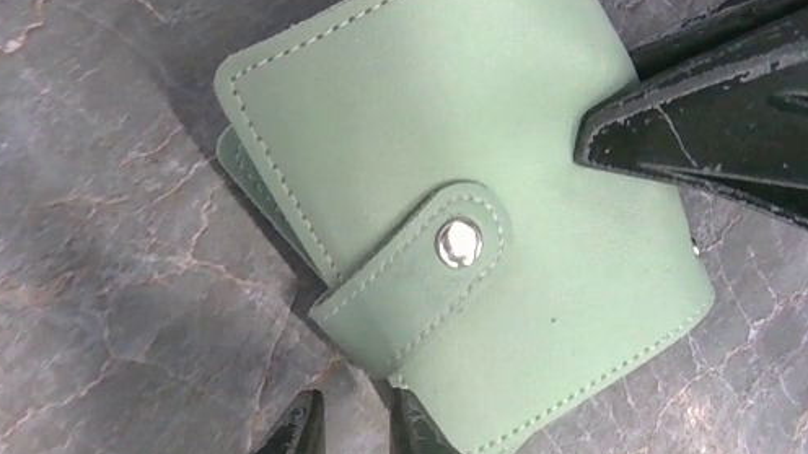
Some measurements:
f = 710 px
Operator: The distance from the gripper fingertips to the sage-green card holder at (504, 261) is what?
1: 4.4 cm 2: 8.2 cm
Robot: 1
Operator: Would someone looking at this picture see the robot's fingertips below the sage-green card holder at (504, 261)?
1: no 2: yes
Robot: 2
